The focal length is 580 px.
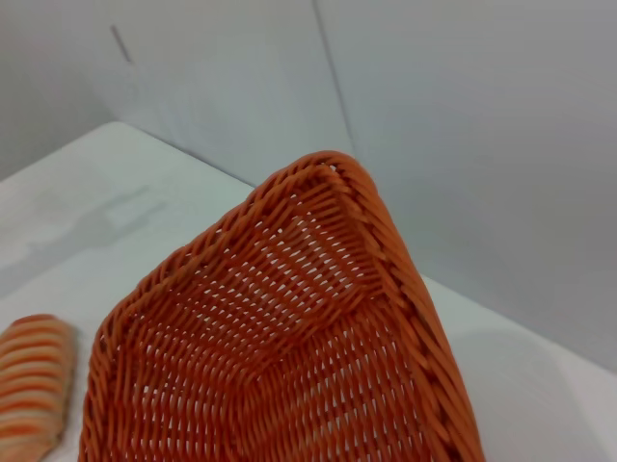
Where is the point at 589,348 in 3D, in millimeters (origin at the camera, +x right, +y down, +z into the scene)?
(168, 72, 361)

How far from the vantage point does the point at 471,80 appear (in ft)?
0.966

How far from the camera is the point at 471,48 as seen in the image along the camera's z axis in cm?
28.2

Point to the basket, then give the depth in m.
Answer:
(290, 337), 0.412 m

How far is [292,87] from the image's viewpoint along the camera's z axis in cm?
42.9

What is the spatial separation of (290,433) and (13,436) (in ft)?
0.637

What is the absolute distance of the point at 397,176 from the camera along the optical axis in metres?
0.399

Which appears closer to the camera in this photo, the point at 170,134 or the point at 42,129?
the point at 170,134

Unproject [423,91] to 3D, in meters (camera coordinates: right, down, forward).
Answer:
(0.060, -0.078, 0.326)

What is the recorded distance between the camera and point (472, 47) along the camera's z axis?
28.1 centimetres

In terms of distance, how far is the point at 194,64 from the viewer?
0.535m

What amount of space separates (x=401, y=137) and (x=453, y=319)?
0.139 metres

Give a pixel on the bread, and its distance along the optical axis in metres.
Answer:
(34, 386), 0.429 metres

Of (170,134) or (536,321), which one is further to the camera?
(170,134)

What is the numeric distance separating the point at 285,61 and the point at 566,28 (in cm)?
21.7

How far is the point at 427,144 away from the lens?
35.4 cm

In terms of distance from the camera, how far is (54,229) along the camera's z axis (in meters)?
0.665

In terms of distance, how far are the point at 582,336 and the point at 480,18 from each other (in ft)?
0.671

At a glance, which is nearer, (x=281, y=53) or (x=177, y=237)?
(x=281, y=53)
